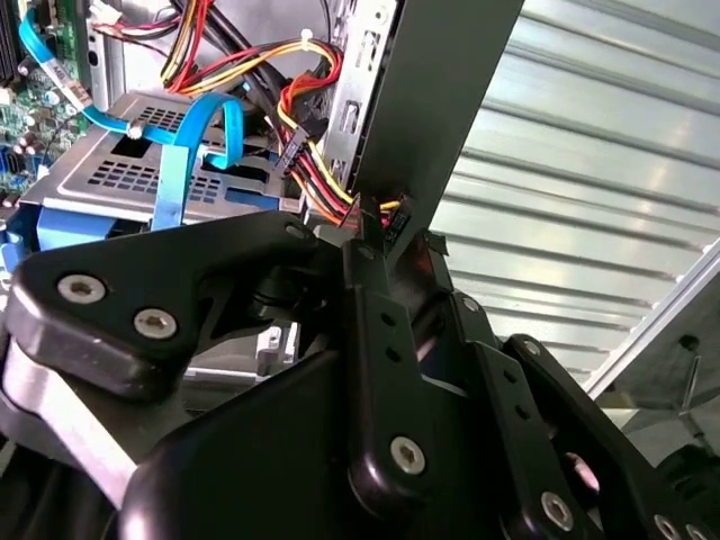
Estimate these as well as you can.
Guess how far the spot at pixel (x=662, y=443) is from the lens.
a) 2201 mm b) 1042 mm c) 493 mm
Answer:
a) 2201 mm
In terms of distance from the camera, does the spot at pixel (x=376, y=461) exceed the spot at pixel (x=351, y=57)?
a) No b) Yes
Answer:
a) No
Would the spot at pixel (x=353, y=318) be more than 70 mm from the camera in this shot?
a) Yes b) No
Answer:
a) Yes
